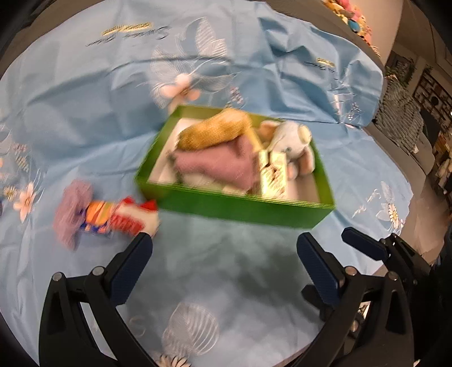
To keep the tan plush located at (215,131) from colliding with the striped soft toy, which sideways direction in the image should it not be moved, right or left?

left

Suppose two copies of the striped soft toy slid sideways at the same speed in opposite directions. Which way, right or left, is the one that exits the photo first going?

left

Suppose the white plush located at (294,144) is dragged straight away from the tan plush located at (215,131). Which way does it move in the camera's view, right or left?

right

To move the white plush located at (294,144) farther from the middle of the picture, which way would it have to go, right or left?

right

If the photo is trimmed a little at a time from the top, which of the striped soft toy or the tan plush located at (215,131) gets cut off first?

the tan plush

